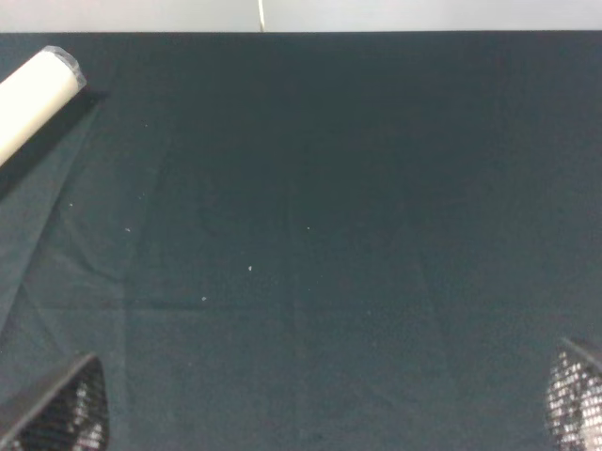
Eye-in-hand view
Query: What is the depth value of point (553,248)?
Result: Its depth is about 44 cm.
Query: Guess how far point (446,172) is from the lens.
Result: The depth is 50 cm.
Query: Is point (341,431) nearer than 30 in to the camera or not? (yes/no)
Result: Yes
